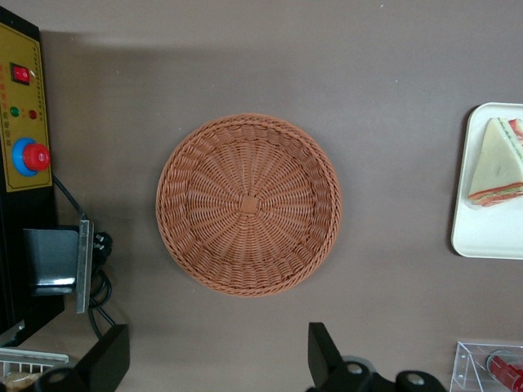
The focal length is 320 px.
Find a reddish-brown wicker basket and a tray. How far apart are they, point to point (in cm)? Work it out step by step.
Reddish-brown wicker basket: at (249, 196), depth ≈ 54.0 cm
Tray: at (485, 232), depth ≈ 55.7 cm
Offset across the image ≈ 42.1 cm
Depth offset = 55.7 - 54.0 = 1.7 cm
Distance = √(offset across the image² + depth offset²) = √(42.1² + 1.7²) = 42.1 cm
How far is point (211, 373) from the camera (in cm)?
60.0
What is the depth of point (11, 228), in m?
0.46
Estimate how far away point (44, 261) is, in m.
0.51
